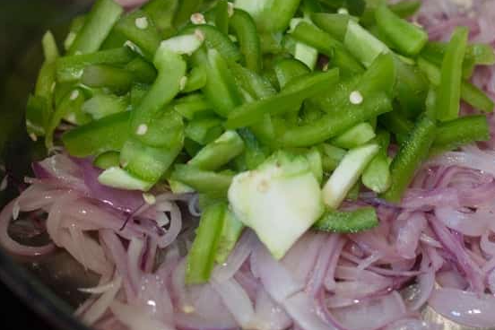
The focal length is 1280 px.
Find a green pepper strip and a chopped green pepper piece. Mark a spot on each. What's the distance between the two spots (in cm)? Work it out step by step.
Green pepper strip: pixel (282, 99), depth ≈ 35.7 cm
Chopped green pepper piece: pixel (335, 122), depth ≈ 35.8 cm
Gap in the image plane ≈ 1.6 cm
Depth gap = 35.8 - 35.7 = 0.1 cm
Distance = √(gap in the image plane² + depth gap²) = √(1.6² + 0.1²) = 1.6 cm
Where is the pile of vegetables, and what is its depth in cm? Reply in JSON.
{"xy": [258, 99], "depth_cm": 36.4}
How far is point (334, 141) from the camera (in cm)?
36.4
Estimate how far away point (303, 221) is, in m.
0.348
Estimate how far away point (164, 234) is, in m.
0.367
